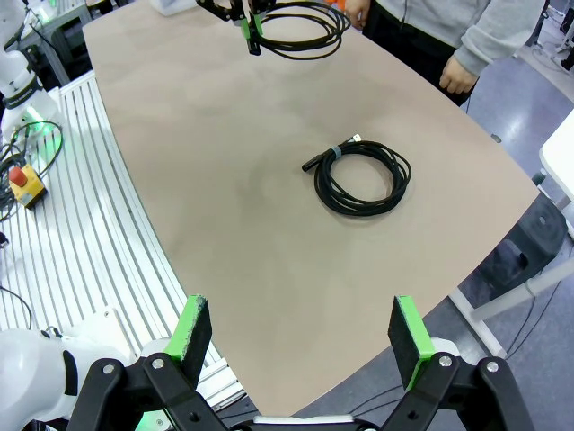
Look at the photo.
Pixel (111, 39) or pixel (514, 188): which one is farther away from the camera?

Pixel (111, 39)

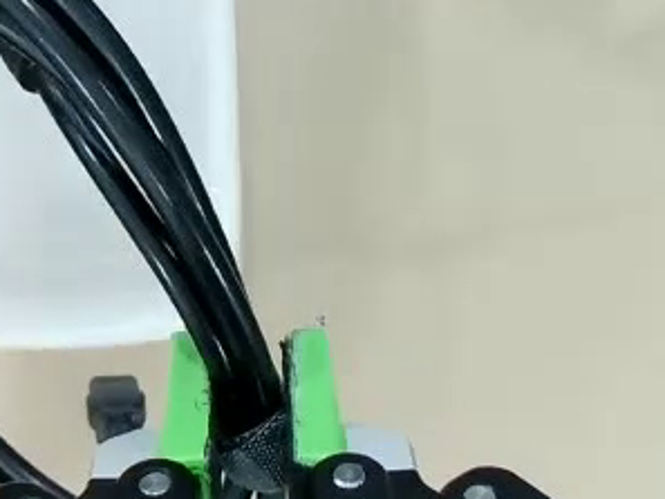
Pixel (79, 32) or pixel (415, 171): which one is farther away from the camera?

Pixel (415, 171)

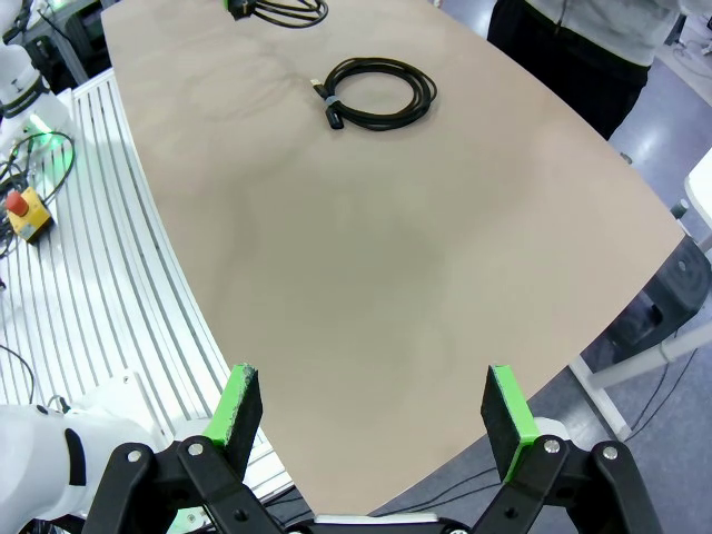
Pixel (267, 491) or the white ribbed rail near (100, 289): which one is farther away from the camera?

The white ribbed rail near (100, 289)

